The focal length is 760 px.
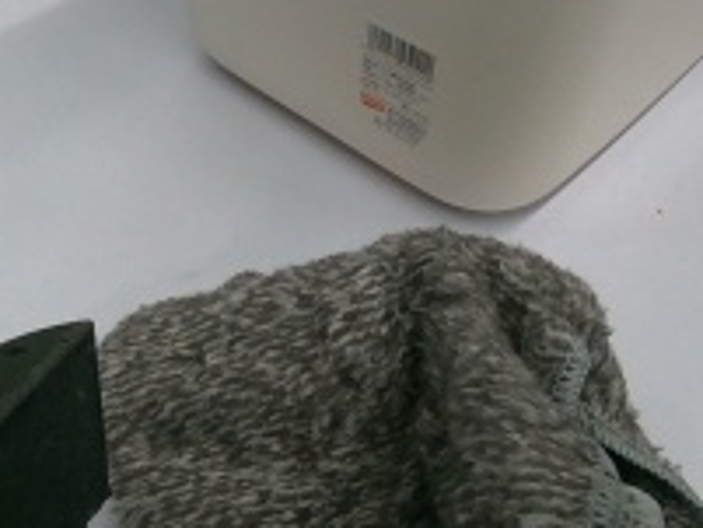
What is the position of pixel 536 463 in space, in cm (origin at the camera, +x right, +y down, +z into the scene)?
(2.8, 3.1, 11.5)

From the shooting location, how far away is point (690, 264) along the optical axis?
258 millimetres

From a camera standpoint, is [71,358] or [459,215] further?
[459,215]

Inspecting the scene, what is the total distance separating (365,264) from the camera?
0.588ft

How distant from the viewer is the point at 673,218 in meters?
0.27

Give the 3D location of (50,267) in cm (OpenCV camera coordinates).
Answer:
(-9.8, 0.1, 24.8)

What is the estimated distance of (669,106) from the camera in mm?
315

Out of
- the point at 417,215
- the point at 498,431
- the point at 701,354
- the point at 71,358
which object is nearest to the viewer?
the point at 71,358

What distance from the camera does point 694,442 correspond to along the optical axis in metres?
0.21

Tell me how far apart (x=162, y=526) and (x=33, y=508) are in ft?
0.31

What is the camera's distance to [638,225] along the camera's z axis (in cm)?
27.0

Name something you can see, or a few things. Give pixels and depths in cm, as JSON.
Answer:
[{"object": "grey towel", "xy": [400, 449], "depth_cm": 17.2}]

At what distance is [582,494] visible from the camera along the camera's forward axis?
10.9cm

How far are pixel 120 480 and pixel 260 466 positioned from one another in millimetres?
34

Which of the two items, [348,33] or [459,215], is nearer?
[348,33]

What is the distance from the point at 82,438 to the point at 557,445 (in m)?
0.07

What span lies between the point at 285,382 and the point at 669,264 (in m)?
0.15

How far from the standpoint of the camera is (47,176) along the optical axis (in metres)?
0.28
